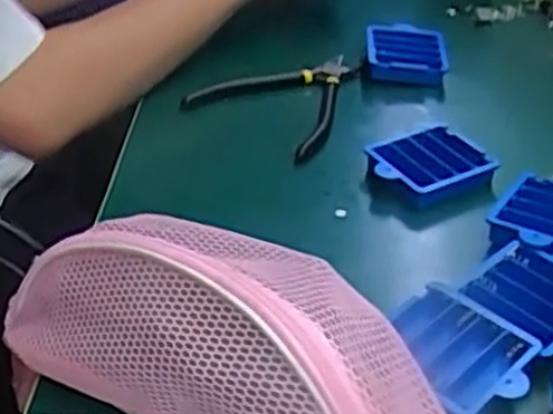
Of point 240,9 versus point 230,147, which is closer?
point 230,147

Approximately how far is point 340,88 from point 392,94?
41 mm

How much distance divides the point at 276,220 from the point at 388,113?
145mm

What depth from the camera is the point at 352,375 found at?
13.59 inches

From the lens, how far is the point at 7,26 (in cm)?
58.4

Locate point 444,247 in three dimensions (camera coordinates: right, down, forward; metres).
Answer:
(0.105, 0.025, 0.535)

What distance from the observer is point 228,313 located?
0.36m

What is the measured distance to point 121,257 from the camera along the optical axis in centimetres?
40.0

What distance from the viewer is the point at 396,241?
54.1cm

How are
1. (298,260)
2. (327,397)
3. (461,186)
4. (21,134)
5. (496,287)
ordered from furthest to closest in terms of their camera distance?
(21,134)
(461,186)
(496,287)
(298,260)
(327,397)

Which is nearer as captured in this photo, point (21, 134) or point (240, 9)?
point (21, 134)

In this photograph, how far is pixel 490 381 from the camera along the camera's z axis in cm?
40.9

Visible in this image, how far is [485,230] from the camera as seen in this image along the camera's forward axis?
52.2 cm

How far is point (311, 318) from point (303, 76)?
360 mm

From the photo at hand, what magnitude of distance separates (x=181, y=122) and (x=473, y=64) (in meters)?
0.27

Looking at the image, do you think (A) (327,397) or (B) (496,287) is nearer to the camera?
(A) (327,397)

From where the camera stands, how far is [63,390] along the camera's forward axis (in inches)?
16.33

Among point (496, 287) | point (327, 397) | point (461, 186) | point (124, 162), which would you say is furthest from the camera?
point (124, 162)

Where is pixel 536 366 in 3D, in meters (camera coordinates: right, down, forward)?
(0.130, 0.080, 0.428)

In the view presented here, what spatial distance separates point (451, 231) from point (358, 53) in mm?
233

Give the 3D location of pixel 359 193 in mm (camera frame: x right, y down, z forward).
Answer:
(57, -9, 585)

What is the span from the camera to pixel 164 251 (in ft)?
1.26

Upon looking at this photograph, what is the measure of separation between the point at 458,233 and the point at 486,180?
5.2 centimetres
